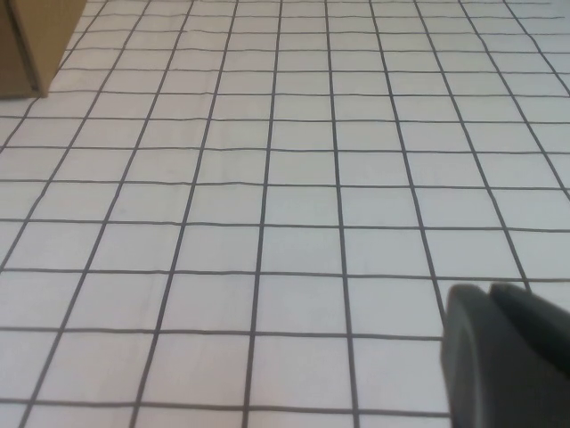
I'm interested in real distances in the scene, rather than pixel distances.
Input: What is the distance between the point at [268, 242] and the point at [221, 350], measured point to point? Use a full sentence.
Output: Measured point to point, the point at [268, 242] and the point at [221, 350] are 7.7cm apart.
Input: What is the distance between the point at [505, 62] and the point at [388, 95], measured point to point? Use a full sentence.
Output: Measured point to point, the point at [505, 62] and the point at [388, 95] are 11.9cm apart.
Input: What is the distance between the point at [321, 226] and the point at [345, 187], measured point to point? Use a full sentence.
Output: Measured point to point, the point at [321, 226] and the point at [345, 187] are 4.0cm apart.
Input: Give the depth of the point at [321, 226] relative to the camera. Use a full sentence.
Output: The estimated depth of the point at [321, 226] from the camera is 32.3cm.
